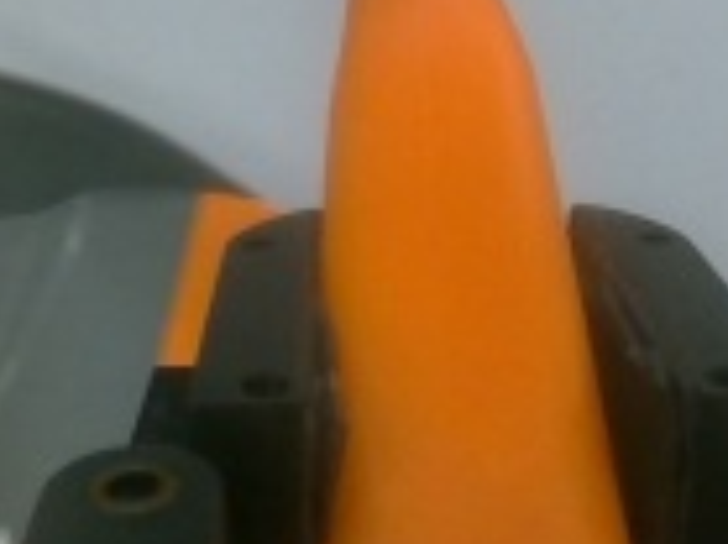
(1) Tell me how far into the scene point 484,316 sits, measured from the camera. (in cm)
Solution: I'd estimate 9.2 centimeters.
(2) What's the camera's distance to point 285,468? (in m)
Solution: Looks like 0.078 meters.
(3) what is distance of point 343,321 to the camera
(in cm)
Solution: The camera is 9.5 centimeters from point 343,321.
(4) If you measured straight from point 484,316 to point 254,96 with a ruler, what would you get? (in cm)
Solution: It comes to 12.9 centimeters.
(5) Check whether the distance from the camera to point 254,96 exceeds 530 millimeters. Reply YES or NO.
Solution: NO.
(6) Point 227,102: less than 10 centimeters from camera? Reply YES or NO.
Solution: NO.
